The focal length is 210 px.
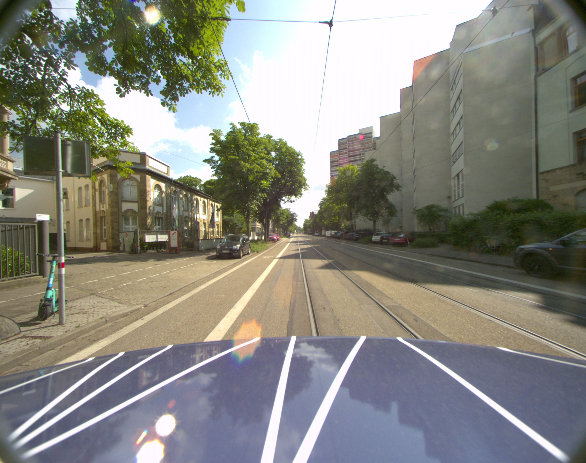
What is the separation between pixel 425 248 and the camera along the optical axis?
17.8 m

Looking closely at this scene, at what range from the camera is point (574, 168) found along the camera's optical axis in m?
12.8

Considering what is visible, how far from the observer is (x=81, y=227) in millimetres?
22937

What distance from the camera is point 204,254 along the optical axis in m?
16.4

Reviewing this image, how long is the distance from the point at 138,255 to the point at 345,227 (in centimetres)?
6841

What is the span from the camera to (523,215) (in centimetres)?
1192

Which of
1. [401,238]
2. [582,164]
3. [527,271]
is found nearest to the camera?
[527,271]

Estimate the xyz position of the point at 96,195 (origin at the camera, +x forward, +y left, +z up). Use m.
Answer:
(20.40, 19.58, 3.81)

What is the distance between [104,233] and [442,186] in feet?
132

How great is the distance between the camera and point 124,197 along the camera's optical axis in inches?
765

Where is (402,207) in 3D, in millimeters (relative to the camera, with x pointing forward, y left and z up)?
(41770, -21884, 5264)

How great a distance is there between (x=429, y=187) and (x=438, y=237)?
30.4 ft

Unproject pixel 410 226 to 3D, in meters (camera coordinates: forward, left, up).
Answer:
(34.62, -19.61, 1.22)

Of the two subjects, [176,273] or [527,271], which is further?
[176,273]

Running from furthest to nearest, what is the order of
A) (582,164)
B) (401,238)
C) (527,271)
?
1. (401,238)
2. (582,164)
3. (527,271)

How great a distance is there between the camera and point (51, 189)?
85.8ft

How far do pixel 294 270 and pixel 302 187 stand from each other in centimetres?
1875

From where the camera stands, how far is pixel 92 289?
6.66 m

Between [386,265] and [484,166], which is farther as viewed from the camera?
[484,166]

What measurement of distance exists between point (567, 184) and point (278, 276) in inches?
762

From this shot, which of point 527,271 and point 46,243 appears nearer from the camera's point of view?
point 527,271

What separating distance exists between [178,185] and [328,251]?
66.7ft

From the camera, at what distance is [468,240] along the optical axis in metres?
13.6
